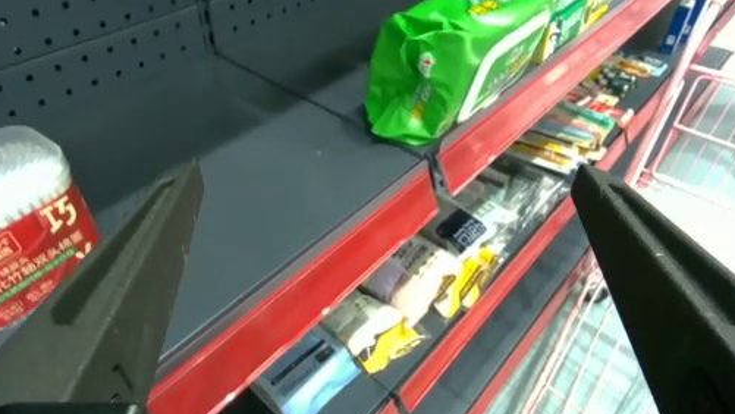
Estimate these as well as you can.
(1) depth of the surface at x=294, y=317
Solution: about 12.1 in
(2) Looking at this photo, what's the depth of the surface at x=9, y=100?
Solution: about 16.2 in
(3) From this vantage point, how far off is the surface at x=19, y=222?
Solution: about 9.8 in
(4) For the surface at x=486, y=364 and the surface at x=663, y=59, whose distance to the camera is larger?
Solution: the surface at x=663, y=59
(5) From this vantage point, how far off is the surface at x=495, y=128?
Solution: about 17.3 in
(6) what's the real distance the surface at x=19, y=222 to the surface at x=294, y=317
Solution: about 6.4 in
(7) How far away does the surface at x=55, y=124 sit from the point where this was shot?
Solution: about 16.8 in
